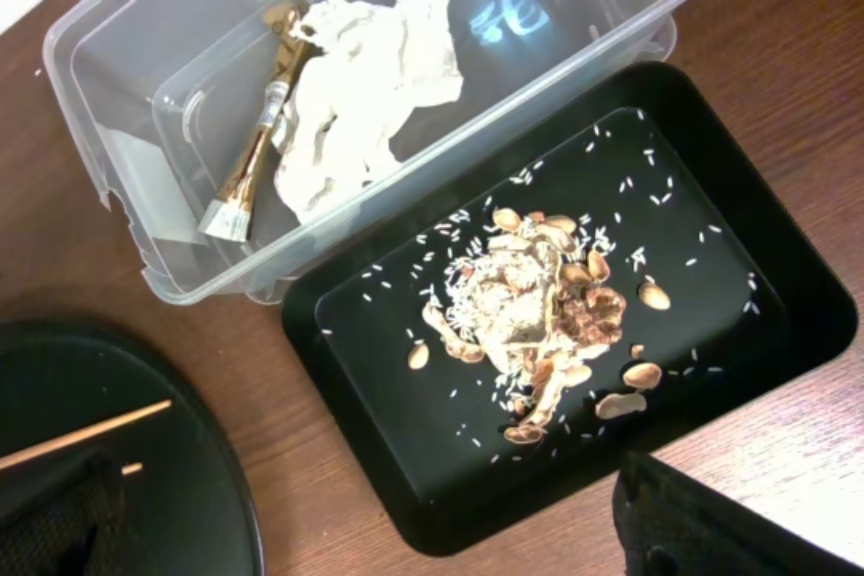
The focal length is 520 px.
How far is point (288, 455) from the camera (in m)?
0.36
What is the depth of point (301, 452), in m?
0.36
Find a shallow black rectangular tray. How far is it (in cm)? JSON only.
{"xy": [421, 418], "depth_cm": 34.2}
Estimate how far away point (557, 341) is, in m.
0.32
